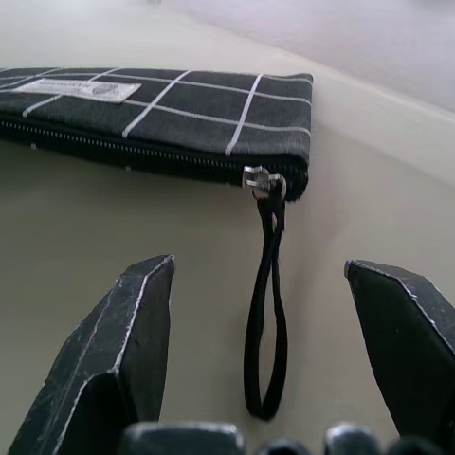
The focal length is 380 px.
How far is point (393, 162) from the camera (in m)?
0.200
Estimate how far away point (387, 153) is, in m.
0.206
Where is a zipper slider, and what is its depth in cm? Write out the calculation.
Pixel: (257, 179)
Edges: (242, 181), (285, 183)
Span in the image = √((285 - 242)² + (183 - 181)²) = 43 px
True span ≈ 1.6 cm
Depth = focal length × true span / span in the image = 380 × 1.6 / 43 = 14.1 cm
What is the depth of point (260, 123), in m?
0.159
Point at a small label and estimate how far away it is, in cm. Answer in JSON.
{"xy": [109, 92], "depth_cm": 17.5}
